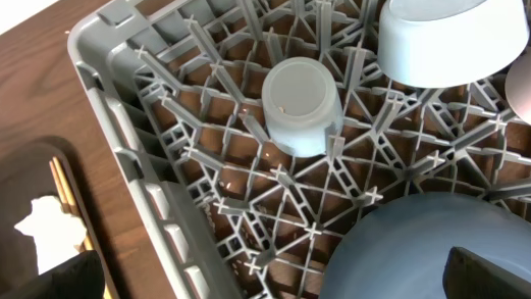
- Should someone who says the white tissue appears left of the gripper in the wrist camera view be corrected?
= no
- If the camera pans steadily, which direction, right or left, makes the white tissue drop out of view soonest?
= right
